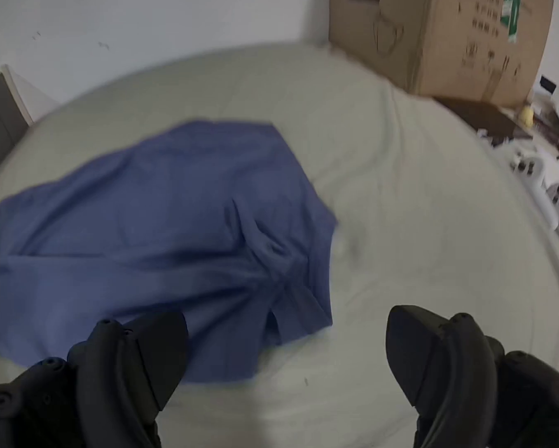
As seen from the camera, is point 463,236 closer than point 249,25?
Yes

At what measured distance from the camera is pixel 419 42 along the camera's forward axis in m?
0.320

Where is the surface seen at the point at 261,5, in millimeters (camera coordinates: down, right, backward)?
(-811, -72, -621)

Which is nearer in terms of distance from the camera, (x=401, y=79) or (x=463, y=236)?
(x=463, y=236)

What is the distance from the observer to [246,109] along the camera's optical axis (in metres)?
0.363

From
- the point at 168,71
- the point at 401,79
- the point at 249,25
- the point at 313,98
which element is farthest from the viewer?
the point at 249,25

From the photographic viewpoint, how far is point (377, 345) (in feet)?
0.501

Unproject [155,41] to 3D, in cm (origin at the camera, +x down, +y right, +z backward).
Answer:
(-69.7, -49.4, -64.2)

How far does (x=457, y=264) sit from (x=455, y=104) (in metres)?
0.440

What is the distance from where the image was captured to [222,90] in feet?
1.411

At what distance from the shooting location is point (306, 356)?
0.152 m

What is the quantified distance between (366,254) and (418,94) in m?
0.438

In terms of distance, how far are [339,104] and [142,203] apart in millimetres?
343

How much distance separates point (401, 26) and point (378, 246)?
512 millimetres

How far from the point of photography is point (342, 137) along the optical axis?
0.302 m

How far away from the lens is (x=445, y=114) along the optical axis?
355mm

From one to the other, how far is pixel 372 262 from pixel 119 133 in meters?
0.476

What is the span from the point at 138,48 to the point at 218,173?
0.893 meters

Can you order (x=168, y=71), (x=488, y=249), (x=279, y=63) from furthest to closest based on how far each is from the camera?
(x=168, y=71) → (x=279, y=63) → (x=488, y=249)

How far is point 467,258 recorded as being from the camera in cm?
18.5

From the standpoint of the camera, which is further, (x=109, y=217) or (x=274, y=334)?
(x=109, y=217)

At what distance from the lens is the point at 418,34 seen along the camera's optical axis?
311 mm

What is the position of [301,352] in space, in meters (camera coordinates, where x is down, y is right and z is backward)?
(0.093, 0.015, -0.155)
